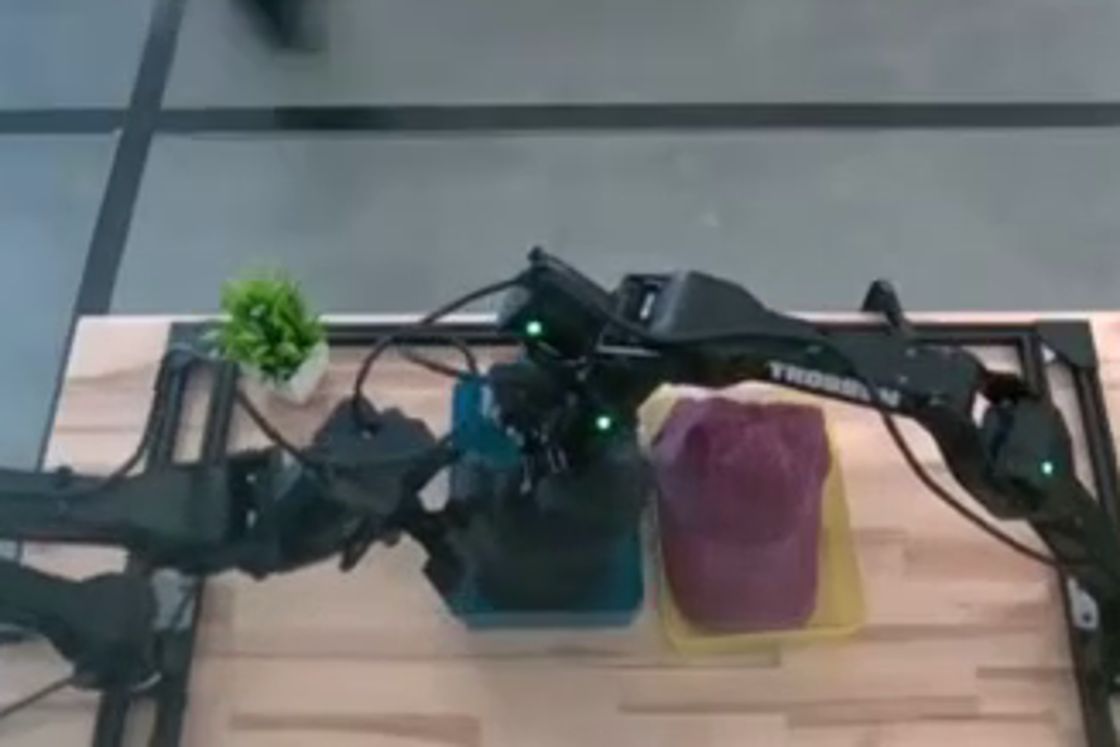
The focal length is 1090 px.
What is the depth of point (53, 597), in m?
0.863
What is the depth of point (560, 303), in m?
0.784
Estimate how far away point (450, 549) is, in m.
0.847
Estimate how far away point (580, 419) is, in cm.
85.2
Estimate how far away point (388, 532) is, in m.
0.863
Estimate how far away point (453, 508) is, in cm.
87.9
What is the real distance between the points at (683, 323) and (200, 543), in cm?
36.4
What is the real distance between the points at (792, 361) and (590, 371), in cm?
16.9
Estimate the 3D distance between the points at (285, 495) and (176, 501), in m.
0.075
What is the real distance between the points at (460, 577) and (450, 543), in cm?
2.8
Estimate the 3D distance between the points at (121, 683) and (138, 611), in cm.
7.6
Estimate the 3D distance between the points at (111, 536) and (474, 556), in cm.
25.8
